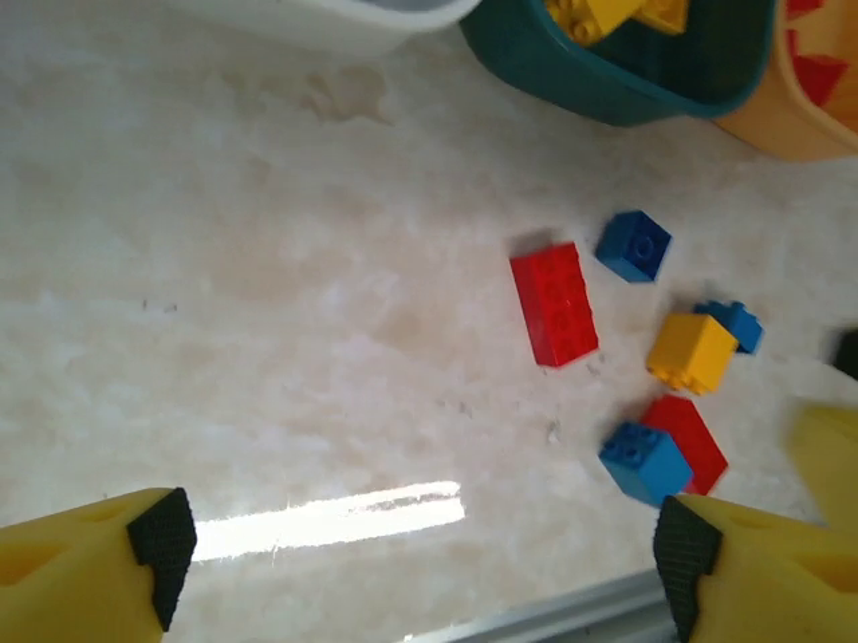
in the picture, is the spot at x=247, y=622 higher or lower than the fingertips lower
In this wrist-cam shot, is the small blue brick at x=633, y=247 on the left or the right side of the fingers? right
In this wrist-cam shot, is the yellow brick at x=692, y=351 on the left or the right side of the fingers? right
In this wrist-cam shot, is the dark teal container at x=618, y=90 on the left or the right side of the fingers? right
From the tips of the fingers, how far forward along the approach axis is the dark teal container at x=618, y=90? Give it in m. 0.197 m
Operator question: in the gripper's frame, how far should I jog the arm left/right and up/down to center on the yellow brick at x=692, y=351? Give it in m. 0.161 m right and 0.080 m down
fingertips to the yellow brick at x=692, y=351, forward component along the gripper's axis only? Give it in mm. 209 mm
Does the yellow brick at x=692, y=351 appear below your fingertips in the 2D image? no
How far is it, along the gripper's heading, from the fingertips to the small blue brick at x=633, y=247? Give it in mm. 223 mm
